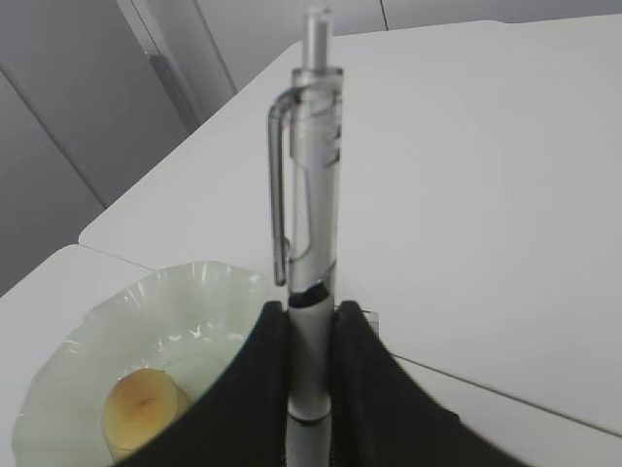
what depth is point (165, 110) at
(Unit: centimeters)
131.8 centimeters

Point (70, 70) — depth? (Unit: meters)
1.061 meters

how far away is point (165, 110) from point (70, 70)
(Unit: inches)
11.4 inches

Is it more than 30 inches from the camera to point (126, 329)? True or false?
false

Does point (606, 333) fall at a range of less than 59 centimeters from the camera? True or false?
true

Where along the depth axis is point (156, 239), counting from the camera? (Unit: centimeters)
61.4 centimeters

